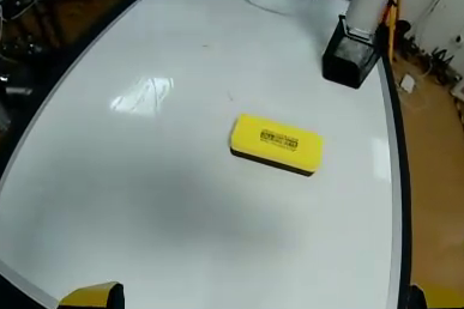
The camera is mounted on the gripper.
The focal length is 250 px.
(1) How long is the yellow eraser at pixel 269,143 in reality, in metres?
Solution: 0.109 m
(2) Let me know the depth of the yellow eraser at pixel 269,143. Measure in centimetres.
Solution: 29.5 cm
